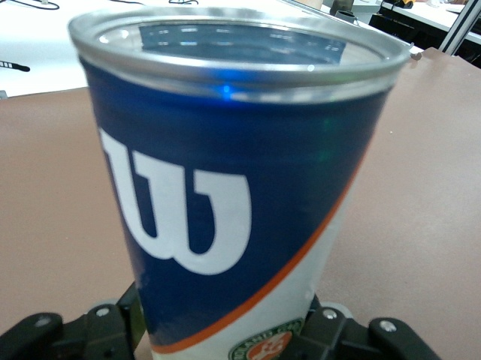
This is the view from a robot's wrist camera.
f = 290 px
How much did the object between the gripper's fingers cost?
Can't tell from the photo.

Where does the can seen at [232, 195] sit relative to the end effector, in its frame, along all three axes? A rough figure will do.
right by 1cm; up by 7cm; back by 9cm

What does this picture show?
A blue and white Wilson tennis ball can with an orange stripe stands between black gripper fingers above a brown surface.

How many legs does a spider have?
A spider has eight legs.

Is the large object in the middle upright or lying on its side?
It's upright.

